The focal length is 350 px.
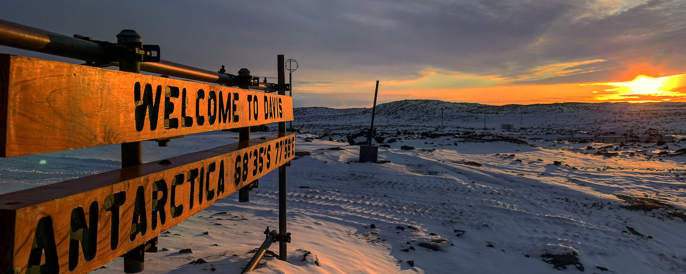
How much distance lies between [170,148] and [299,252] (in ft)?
48.2

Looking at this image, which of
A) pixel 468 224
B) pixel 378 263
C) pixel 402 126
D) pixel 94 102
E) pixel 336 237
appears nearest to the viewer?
pixel 94 102

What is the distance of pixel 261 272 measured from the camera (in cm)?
382

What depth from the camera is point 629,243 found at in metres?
7.16

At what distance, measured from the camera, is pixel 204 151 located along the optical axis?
2.22 metres

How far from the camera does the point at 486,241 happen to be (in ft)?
23.4

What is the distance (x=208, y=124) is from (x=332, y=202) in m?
7.54

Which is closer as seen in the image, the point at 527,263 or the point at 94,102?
the point at 94,102

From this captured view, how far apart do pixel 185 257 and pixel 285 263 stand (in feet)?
4.34

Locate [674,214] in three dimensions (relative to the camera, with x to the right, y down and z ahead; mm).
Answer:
(8042, 1877, 8547)

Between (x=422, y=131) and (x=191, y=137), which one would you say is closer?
(x=191, y=137)

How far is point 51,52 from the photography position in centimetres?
129

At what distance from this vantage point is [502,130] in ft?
185

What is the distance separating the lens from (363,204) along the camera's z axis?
361 inches

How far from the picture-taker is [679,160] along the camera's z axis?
1877 centimetres

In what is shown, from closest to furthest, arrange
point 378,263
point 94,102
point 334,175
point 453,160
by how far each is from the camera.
point 94,102
point 378,263
point 334,175
point 453,160

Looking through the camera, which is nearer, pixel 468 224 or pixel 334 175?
pixel 468 224

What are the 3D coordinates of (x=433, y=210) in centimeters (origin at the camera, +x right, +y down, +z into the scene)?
(226, 184, 880)

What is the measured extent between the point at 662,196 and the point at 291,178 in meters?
11.4

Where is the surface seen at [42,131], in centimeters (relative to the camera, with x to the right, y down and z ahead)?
(-87, -2, 102)

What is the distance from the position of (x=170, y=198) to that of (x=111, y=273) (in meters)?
2.93

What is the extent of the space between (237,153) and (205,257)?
2887 mm

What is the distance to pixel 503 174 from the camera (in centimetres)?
1381
